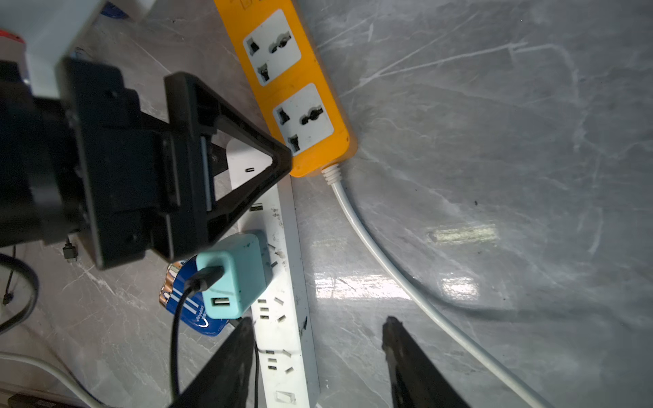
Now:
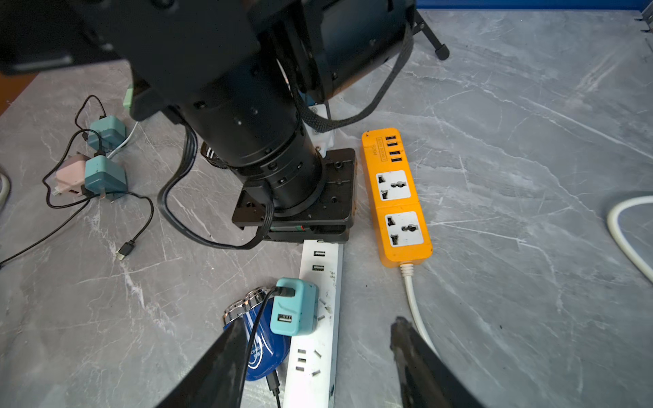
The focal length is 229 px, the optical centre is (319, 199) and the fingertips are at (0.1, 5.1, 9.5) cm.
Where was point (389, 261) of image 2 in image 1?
[296, 177]
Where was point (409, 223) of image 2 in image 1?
[308, 107]
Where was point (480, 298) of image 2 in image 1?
[445, 173]
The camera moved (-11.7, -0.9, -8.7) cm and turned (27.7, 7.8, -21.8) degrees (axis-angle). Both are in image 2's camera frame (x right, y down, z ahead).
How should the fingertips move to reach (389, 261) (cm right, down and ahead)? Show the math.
Match in image 1: (296, 177)
Lens distortion: small
Without the rotation = (296, 177) rotated by (-27.7, -7.8, 21.8) degrees = (250, 276)
Shift in x = 250 - 389 = -139 px
Pixels from centre = 250 - 319 = -69 px
Depth = (focal length * move right - pixels from centre * move ahead) / shift = (229 * (-11.7) - (-69) * (-8.7)) / (-139) = (-2679.3 - 600.3) / (-139) = -3279.6 / (-139) = 23.6 cm
Right of the camera ~ 7.2 cm
Down from the camera ~ 6.0 cm
From the fingertips = (right, down, depth) - fingertips = (7.2, 6.0, 23.6) - (0.1, 5.1, 9.5) = (7.1, 0.9, 14.1) cm
If I closed now, would that point be between the fingertips? no
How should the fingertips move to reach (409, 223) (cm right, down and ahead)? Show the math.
Match in image 1: (308, 107)
Lens distortion: small
Without the rotation = (308, 107) rotated by (-27.7, -7.8, 21.8) degrees = (291, 216)
Shift in x = 291 - 409 = -118 px
Pixels from centre = 291 - 319 = -28 px
Depth = (focal length * move right - pixels from centre * move ahead) / shift = (229 * (-11.7) - (-28) * (-8.7)) / (-118) = (-2679.3 - 243.6) / (-118) = -2922.9 / (-118) = 24.8 cm
Right of the camera ~ 9.7 cm
Down from the camera ~ 2.4 cm
From the fingertips = (right, down, depth) - fingertips = (9.7, 2.4, 24.8) - (0.1, 5.1, 9.5) = (9.6, -2.7, 15.3) cm
If I closed now, would that point be between the fingertips? no
